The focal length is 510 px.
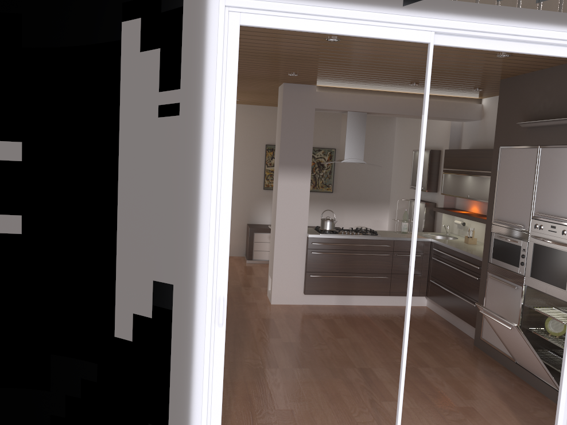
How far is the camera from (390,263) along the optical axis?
6.41 meters

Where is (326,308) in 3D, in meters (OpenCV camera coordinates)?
(0.53, 1.18, 6.29)

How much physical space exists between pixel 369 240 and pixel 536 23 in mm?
3824

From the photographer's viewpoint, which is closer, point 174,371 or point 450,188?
point 174,371

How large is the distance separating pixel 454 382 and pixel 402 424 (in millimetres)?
961

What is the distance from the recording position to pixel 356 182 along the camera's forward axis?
9349 millimetres

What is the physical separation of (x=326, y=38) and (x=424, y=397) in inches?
113

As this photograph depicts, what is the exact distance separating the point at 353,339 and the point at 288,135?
2.48 meters

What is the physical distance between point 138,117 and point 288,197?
376cm

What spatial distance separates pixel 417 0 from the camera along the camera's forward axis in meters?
2.67

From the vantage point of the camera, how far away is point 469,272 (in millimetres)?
5515

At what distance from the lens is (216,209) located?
2647mm

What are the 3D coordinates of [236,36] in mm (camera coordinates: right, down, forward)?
(-241, -896, 2585)

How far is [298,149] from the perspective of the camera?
6149mm

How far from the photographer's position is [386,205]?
31.1 feet

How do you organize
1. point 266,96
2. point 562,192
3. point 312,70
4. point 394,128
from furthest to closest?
point 394,128 → point 266,96 → point 312,70 → point 562,192

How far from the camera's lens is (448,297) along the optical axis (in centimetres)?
596

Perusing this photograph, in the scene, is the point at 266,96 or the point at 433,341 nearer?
the point at 433,341

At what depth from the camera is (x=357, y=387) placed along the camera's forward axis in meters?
4.14

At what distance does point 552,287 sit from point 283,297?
10.2 ft

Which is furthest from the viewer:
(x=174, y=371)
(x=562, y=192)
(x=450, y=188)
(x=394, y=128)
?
(x=394, y=128)

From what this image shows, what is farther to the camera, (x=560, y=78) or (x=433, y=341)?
(x=433, y=341)

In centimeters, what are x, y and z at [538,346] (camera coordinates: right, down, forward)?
(230, 121, 461)
